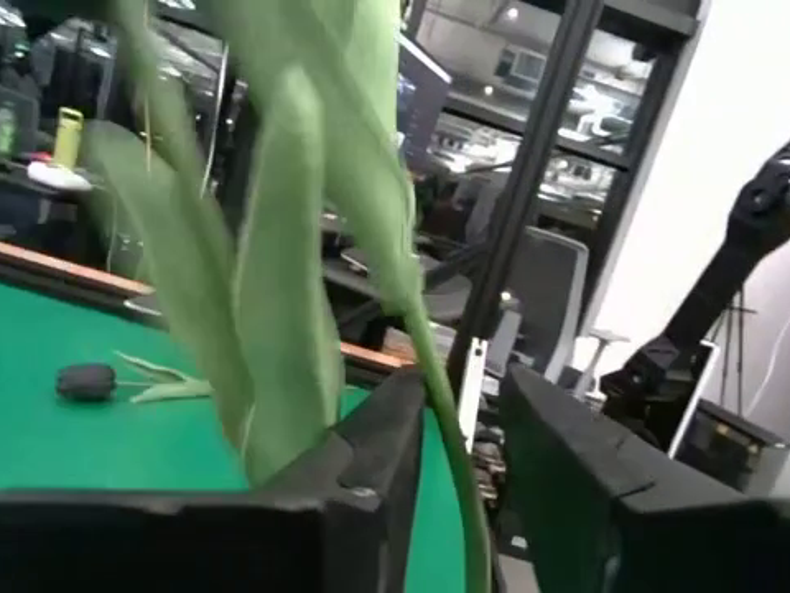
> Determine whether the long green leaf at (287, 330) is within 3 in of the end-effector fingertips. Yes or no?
yes
